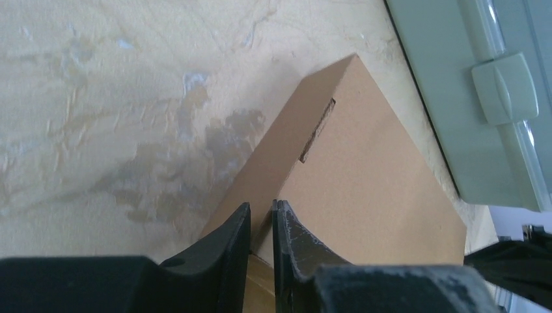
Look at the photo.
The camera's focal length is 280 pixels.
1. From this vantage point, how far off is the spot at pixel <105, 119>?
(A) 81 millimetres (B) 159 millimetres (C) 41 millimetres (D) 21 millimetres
(B) 159 millimetres
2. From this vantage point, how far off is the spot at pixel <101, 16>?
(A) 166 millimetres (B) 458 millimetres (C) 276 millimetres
(A) 166 millimetres
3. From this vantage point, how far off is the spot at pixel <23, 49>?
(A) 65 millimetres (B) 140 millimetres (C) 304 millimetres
(B) 140 millimetres
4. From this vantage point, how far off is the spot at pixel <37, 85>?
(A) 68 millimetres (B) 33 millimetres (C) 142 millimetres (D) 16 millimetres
(C) 142 millimetres
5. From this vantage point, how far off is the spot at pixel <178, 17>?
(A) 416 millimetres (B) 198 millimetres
(B) 198 millimetres
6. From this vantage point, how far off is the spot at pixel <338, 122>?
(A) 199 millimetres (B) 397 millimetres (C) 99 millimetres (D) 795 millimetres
(A) 199 millimetres
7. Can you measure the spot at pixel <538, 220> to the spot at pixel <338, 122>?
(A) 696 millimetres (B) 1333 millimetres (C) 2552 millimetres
(A) 696 millimetres
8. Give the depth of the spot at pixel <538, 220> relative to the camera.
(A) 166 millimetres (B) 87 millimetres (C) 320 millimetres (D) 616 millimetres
(D) 616 millimetres
